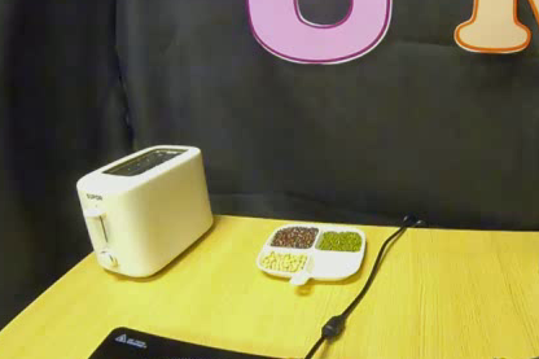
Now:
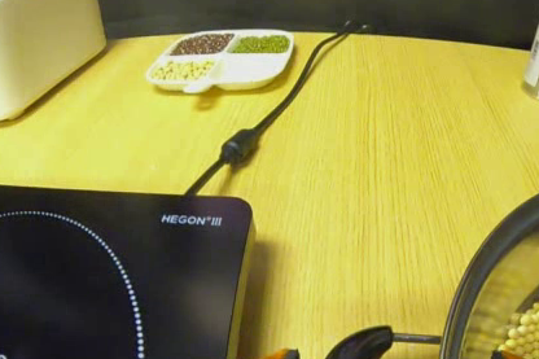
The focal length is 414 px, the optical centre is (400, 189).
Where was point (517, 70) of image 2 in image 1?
[535, 258]
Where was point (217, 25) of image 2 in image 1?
[300, 212]
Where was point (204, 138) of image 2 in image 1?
[306, 319]
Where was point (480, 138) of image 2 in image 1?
[500, 318]
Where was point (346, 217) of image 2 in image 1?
out of view
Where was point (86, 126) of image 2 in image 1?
[209, 295]
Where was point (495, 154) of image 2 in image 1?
[510, 331]
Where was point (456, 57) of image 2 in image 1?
[490, 245]
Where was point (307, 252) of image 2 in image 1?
out of view
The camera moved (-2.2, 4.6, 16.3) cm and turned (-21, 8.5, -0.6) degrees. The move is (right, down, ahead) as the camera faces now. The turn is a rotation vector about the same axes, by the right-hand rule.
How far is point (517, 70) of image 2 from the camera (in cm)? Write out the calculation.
Same point in image 1: (535, 258)
Lens distortion: too large to triangulate
Depth by eye ≈ 48.0 cm
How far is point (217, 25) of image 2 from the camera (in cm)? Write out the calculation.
Same point in image 1: (300, 212)
Lens distortion: too large to triangulate
Depth by eye ≈ 53.1 cm
